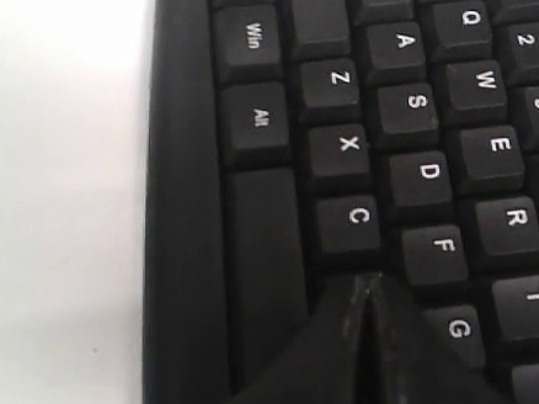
What lateral and vertical jog brings the TCP onto the line toward the keyboard seen at (432, 170)?

1.7 cm to the right, 2.4 cm up

Report the distance the keyboard seen at (432, 170) lies ahead of the fingertips along the gripper's heading.

about 4.0 cm

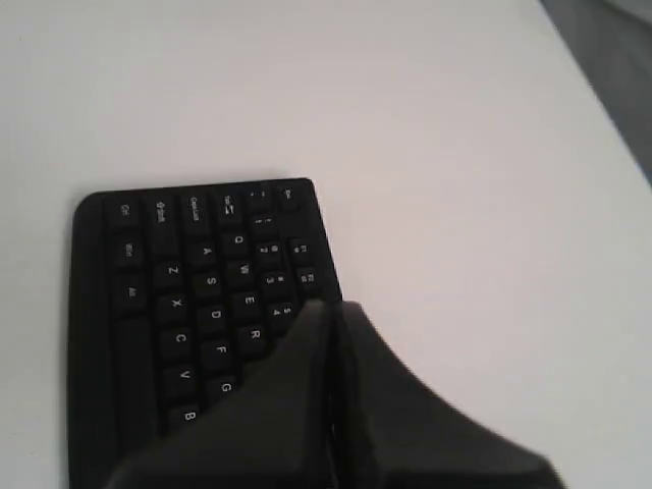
Report the distance the keyboard seen at (174, 266) lies ahead of the fingertips along the gripper's heading.

about 15.0 cm

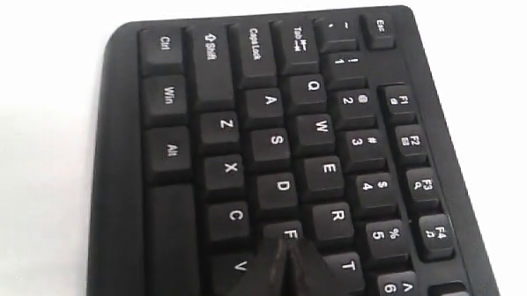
Report the distance the keyboard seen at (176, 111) lies ahead of the fingertips along the gripper's heading.

about 6.9 cm

